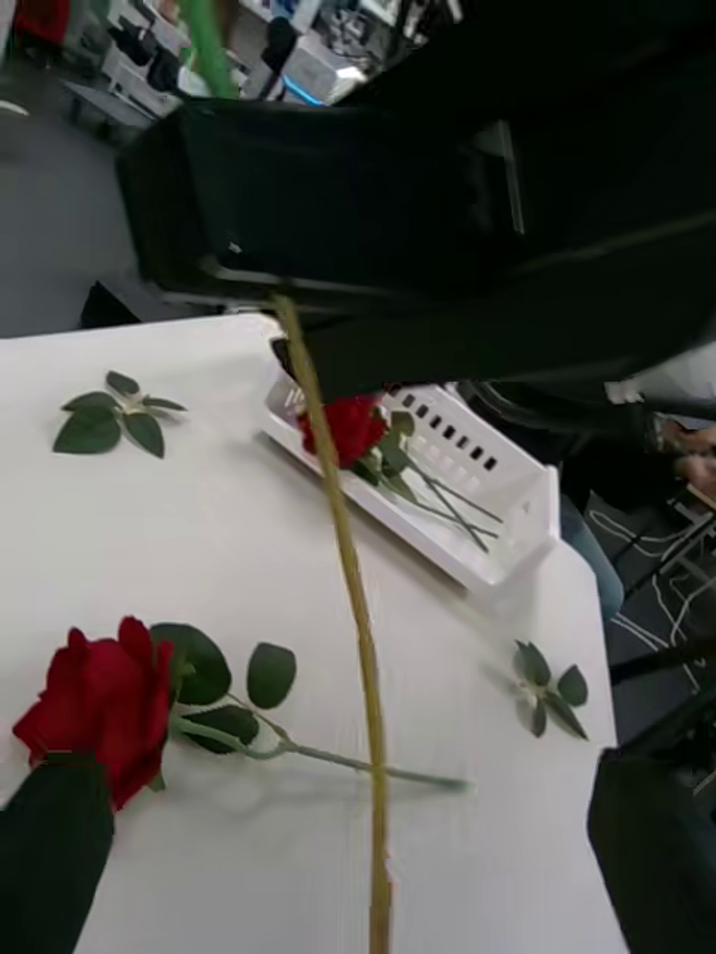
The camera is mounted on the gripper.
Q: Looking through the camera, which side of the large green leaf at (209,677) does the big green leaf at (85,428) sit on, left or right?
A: left
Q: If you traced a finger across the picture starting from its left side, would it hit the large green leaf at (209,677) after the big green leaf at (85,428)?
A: yes
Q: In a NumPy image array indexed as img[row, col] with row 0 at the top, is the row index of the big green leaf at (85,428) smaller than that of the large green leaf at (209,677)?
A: yes
